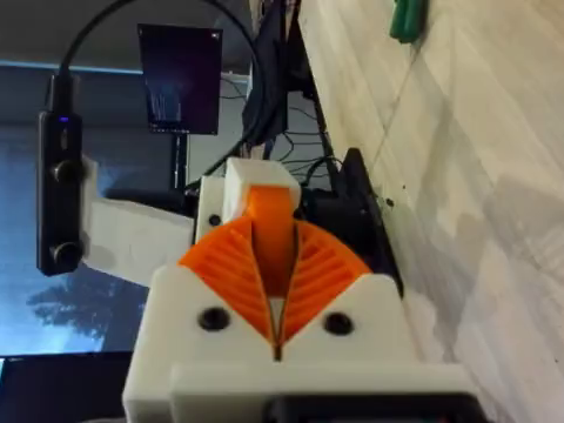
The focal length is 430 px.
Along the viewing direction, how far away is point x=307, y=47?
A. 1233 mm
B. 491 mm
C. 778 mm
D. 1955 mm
C
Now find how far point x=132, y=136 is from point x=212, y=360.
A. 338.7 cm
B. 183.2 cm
A
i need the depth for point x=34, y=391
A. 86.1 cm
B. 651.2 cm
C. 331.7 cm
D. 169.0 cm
D
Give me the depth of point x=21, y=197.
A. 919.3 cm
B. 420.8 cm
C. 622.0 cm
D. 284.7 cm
D
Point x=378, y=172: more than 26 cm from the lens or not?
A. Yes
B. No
A
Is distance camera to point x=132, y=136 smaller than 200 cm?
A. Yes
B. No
B
